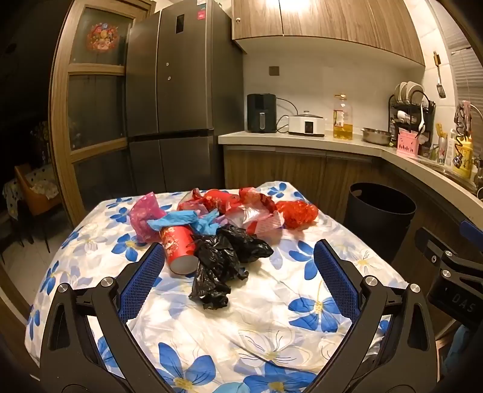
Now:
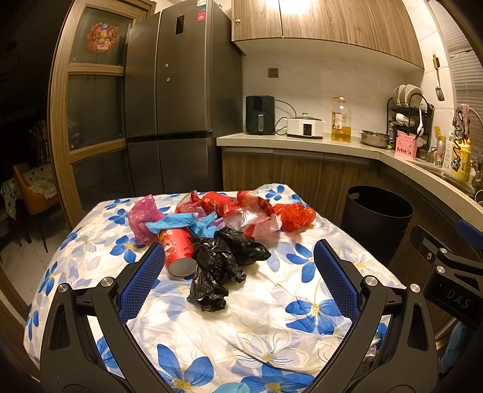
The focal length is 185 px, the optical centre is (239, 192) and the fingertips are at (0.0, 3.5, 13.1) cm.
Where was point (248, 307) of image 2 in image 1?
[251, 305]
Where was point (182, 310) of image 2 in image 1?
[184, 308]
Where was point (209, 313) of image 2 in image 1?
[211, 310]
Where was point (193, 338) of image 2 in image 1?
[195, 337]
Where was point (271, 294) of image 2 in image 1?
[274, 292]
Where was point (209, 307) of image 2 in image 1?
[211, 305]
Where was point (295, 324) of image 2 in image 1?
[298, 322]
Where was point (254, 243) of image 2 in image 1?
[257, 240]
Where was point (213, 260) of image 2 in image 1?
[216, 257]
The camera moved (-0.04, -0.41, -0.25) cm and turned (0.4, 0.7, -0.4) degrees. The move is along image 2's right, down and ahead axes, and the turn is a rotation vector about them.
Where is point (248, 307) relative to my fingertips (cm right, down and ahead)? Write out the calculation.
Same point in image 1: (251, 305)
Lens distortion: too large to triangulate
Depth by eye ≈ 24.0 cm
Right of the camera ≈ 1.4 cm
Down from the camera ≈ 17.4 cm
Offset = (right, down, depth) − fingertips = (1.4, 17.4, 24.0) − (0.0, 3.5, 13.1) = (1.4, 13.9, 10.9) cm
Would closing now pinch that exact spot? no
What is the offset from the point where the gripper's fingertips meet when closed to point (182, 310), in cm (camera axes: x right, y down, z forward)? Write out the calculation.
Same point in image 1: (184, 308)
Lens distortion: too large to triangulate
Depth by eye ≈ 22.1 cm
Right of the camera ≈ -8.3 cm
Down from the camera ≈ 17.3 cm
Offset = (right, down, depth) − fingertips = (-8.3, 17.3, 22.1) − (0.0, 3.5, 13.1) = (-8.3, 13.8, 9.0) cm
Would closing now pinch that exact spot? no
